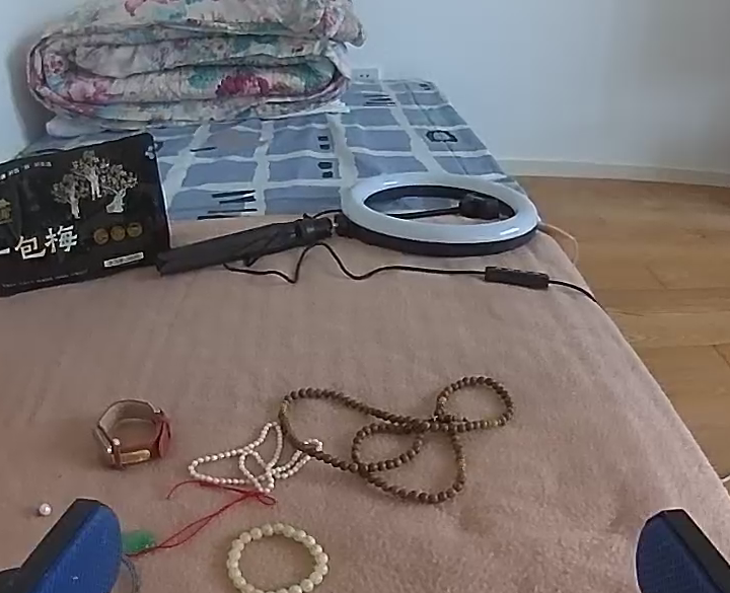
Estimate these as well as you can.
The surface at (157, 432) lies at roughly 43 cm from the camera.
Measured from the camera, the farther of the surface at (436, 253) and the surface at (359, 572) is the surface at (436, 253).
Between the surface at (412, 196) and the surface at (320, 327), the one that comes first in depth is the surface at (320, 327).
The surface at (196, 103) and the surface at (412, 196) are 66 cm apart.
